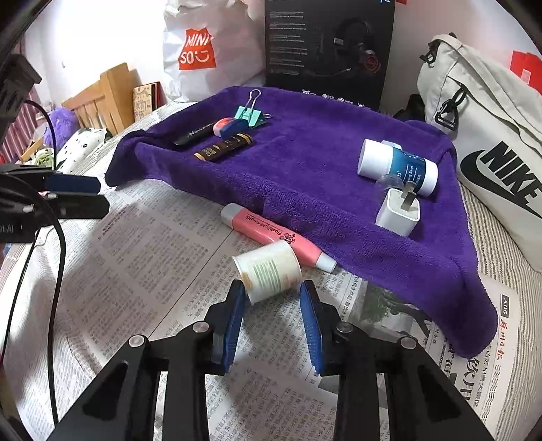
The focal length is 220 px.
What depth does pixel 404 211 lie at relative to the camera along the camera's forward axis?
12.4cm

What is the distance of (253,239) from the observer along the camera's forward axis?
145mm

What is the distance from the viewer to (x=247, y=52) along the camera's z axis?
0.965 feet

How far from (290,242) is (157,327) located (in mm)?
101

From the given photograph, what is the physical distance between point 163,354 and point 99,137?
1.27m

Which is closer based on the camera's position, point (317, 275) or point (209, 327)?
point (209, 327)

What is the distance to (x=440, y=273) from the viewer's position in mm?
91

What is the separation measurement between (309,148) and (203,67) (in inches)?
10.13

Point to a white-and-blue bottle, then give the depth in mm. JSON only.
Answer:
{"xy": [395, 166], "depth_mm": 159}

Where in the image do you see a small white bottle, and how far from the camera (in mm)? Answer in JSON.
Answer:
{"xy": [268, 271], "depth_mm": 111}

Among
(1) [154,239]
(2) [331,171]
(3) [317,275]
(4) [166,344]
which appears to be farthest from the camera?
(2) [331,171]

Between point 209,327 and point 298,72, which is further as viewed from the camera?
point 298,72

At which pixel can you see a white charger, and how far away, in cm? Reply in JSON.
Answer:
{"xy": [397, 212], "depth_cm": 12.3}

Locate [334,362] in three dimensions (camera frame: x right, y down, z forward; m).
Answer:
(0.021, 0.048, 0.059)

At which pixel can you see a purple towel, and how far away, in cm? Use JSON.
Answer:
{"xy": [303, 176], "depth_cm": 19.0}

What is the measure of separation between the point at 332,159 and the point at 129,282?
213mm

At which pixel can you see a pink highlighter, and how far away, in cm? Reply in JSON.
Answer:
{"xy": [275, 236], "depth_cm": 13.7}

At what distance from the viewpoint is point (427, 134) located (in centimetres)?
20.1

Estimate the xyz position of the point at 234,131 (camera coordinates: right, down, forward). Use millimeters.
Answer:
(-42, -102, 228)

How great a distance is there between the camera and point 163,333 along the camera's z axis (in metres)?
0.10

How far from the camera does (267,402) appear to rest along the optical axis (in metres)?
0.08

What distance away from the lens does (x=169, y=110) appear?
0.36m
